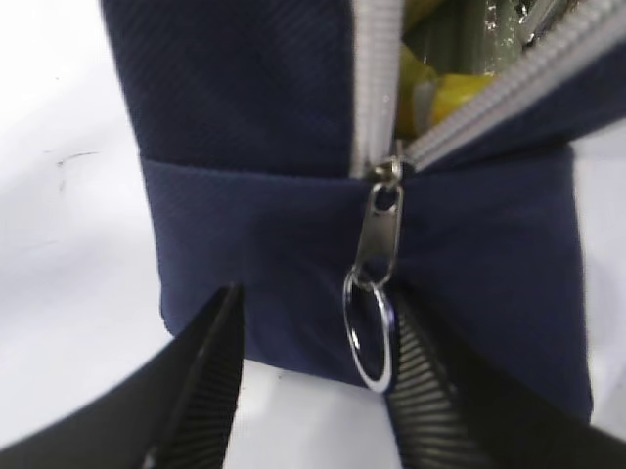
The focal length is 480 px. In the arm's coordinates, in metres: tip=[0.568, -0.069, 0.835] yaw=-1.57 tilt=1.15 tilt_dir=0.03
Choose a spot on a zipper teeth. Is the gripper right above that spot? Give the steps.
Zipper teeth: pixel (594, 28)
Going straight down, the gripper lands at: (313, 341)
Gap right in the image ≈ 0.042 m
Gap up in the image ≈ -0.001 m
Image right, in the arm's axes = (cos(yaw), sin(yaw)) = (cos(-1.57), sin(-1.57)) = (0.001, -1.000)
Image up, in the arm's axes = (-sin(yaw), cos(yaw)) = (1.000, 0.001)
Move = gap right × image right + gap up × image up = 0.042 × (0.001, -1.000) + (-0.001) × (1.000, 0.001) = (-0.001, -0.042) m
New position = tip + move = (0.568, -0.069) + (-0.001, -0.042) = (0.567, -0.111) m
Distance to move = √((-0.001)² + (-0.042)²) = 0.042 m
Lined up (within 0.02 m)? 0.042 ≥ 0.02, so no
